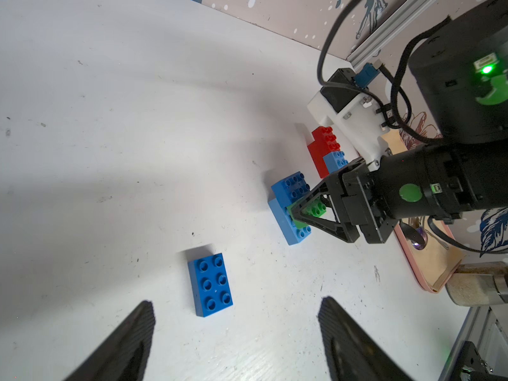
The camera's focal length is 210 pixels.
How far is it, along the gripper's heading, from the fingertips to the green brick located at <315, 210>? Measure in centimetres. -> roughly 16.3cm
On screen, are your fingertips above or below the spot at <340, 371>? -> above
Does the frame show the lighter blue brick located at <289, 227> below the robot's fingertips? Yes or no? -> no
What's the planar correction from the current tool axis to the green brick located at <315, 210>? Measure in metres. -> right: 0.101m, down: 0.057m
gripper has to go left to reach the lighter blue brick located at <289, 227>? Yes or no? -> no
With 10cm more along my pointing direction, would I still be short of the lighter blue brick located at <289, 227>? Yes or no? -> yes
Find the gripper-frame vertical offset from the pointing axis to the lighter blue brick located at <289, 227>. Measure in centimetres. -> down: 8.6cm
